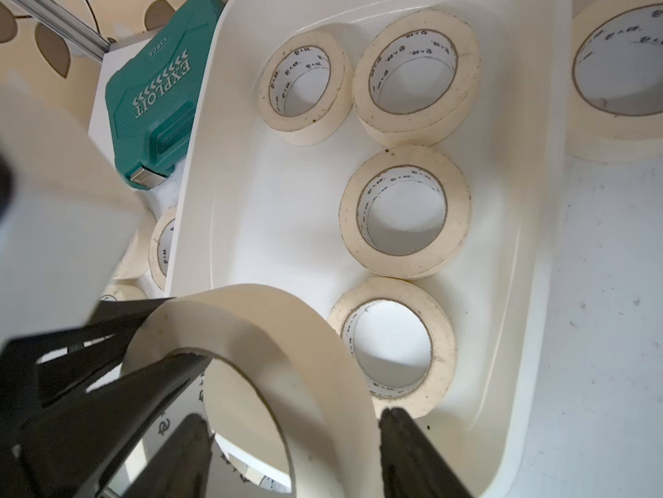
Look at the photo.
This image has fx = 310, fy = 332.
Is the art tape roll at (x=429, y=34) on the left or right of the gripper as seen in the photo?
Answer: right
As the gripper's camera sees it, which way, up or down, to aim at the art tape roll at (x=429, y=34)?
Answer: up
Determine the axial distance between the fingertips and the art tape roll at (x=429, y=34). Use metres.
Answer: about 0.293 meters
